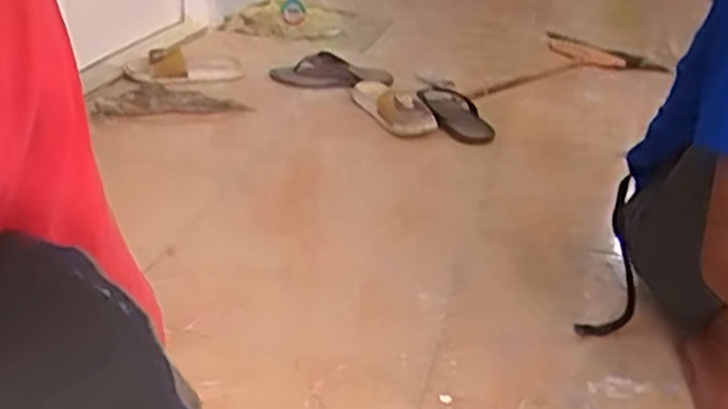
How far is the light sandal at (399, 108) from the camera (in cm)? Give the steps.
Edges: (363, 81), (425, 134)
Physical size ≈ 17.1 cm
Size in pixels = √((425 − 363)² + (134 − 81)²) = 82 px
Focal length ≈ 770 px
Depth = focal length × physical size ÷ size in pixels = 770 × 17.1 ÷ 82 = 160.6 cm
